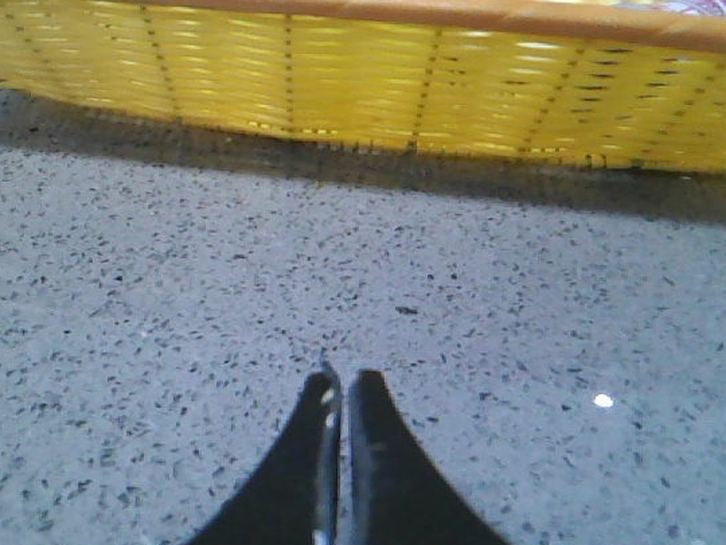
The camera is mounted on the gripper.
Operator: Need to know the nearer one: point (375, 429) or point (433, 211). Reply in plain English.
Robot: point (375, 429)
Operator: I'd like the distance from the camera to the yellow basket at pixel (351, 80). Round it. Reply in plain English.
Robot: Its depth is about 0.21 metres.
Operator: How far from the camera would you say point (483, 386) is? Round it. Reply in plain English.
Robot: About 0.18 metres.
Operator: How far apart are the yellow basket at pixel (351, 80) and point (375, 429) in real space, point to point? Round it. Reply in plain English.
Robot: Estimated: 0.15 metres.
